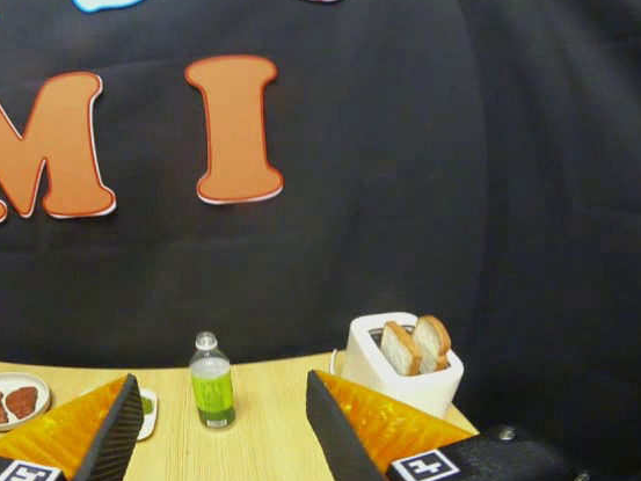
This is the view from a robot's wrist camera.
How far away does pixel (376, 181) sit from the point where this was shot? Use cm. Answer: roughly 77.6 cm
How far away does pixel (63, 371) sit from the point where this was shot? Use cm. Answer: roughly 64.7 cm
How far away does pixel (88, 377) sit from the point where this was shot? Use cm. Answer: roughly 64.4 cm
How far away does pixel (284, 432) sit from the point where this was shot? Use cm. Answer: roughly 54.6 cm
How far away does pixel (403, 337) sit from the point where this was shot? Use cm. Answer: roughly 52.4 cm
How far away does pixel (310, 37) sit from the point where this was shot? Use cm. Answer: roughly 66.7 cm
